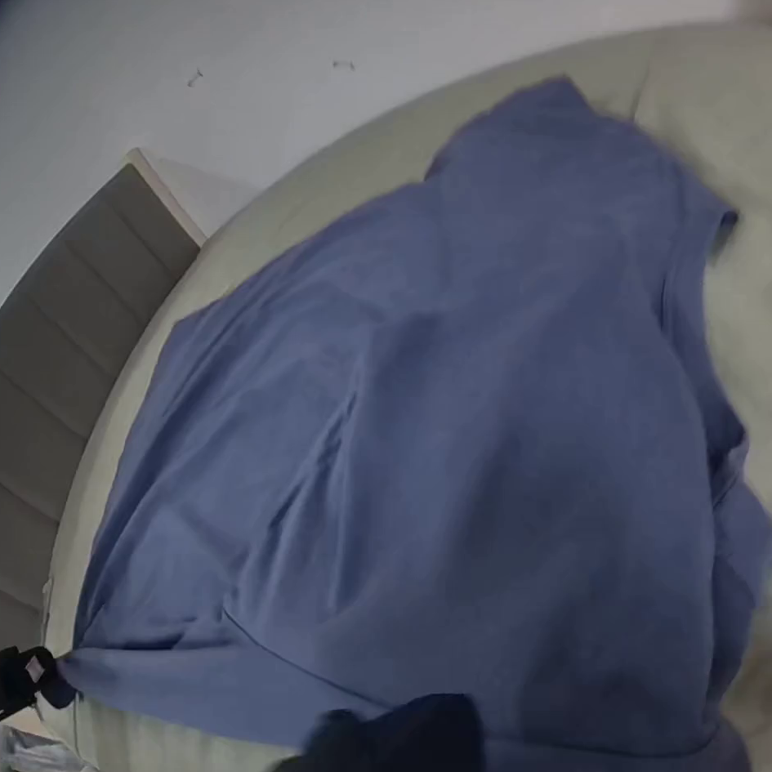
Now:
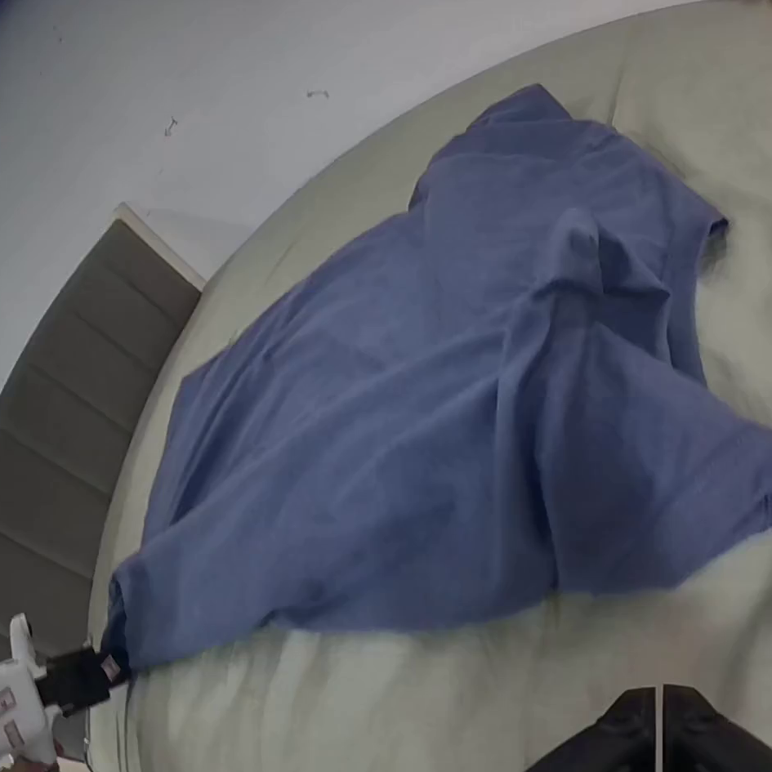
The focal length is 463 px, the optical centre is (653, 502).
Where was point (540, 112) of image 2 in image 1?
[564, 102]
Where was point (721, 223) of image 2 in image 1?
[732, 215]
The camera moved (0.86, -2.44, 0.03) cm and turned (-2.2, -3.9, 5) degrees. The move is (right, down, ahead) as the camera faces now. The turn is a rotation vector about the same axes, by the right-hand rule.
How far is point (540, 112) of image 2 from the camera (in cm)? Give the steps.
In image 1: (564, 102)
Lens distortion: too large to triangulate
Depth by eye ≈ 28.8 cm
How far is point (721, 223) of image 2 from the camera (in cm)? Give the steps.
In image 1: (732, 215)
Lens distortion: too large to triangulate
Depth by eye ≈ 20.9 cm
